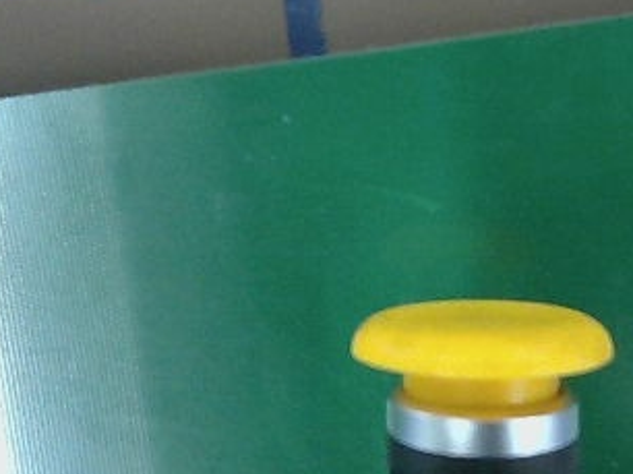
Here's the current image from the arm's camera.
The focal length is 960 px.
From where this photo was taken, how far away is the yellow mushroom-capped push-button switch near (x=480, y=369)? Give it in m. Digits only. 0.141
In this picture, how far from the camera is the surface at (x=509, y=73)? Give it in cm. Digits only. 19.0
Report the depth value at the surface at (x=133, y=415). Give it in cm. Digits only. 20.5
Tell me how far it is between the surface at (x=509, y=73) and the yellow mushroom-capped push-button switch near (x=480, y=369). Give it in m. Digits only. 0.073
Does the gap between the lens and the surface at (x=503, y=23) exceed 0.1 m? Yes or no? Yes
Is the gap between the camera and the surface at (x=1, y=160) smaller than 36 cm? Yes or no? Yes
